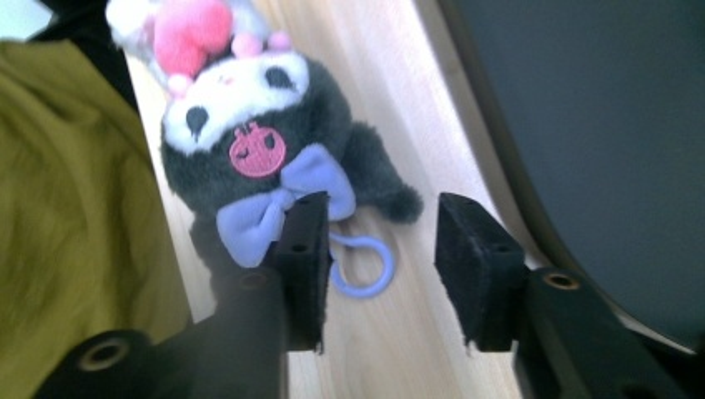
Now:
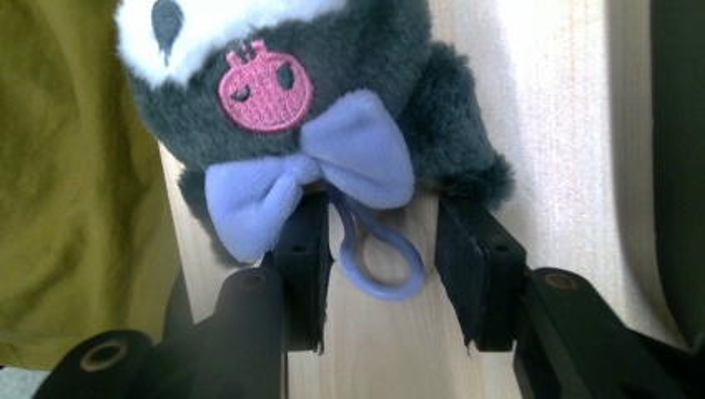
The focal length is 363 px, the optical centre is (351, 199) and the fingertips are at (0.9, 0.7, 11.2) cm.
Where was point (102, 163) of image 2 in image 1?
[107, 259]
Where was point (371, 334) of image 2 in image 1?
[358, 335]
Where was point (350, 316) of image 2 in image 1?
[334, 318]
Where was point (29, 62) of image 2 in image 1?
[42, 191]
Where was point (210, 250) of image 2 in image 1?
[209, 283]
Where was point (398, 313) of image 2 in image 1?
[375, 313]
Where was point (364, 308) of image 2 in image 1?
[348, 313]
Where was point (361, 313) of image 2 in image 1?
[346, 317]
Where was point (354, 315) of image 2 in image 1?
[339, 316]
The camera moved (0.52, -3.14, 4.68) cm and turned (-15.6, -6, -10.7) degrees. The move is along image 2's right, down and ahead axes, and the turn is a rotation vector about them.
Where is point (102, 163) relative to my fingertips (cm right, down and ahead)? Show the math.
Same point in image 1: (107, 259)
Lens distortion: small
Corrected for the turn = (107, 259) rotated by (15.6, 6, 10.7) degrees = (159, 119)
Parallax in x = 159 − 102 = 57 px
Pixels from centre = 159 − 351 = -192 px
Depth = (focal length × move right − pixels from centre × move ahead) ÷ parallax = (363 × 0.52 − (-192) × 4.68) ÷ 57 = (188.76 − (-898.56)) ÷ 57 = 1087.32 ÷ 57 = 19.1 cm
Right of the camera ≈ -13.3 cm
Down from the camera ≈ -1.9 cm
From the fingertips = (right, down, depth) − fingertips = (-13.3, -1.9, 19.1) − (0.9, 0.7, 11.2) = (-14.2, -2.6, 7.9) cm
Is that point where the fingertips would close? no
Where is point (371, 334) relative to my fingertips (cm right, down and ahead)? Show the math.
Same point in image 1: (358, 335)
Lens distortion: small
Corrected for the turn = (358, 335) rotated by (15.6, 6, 10.7) degrees = (380, 234)
Parallax in y = 234 − 334 = -100 px
Pixels from centre = 234 − 199 = 35 px
Depth = (focal length × move down − pixels from centre × move ahead) ÷ parallax = (363 × (-3.14) − 35 × 4.68) ÷ (-100) = (-1139.82 − 163.8) ÷ (-100) = -1303.62 ÷ (-100) = 13.0 cm
Right of the camera = (x − centre x) × depth ÷ focal length = (371 − 351) × 13.0 ÷ 363 = 0.7 cm
Down from the camera = (y − centre y) × depth ÷ focal length = (334 − 199) × 13.0 ÷ 363 = 4.8 cm
From the fingertips = (right, down, depth) − fingertips = (0.7, 4.8, 13.0) − (0.9, 0.7, 11.2) = (-0.2, 4.1, 1.8) cm
Is that point where the fingertips would close? no
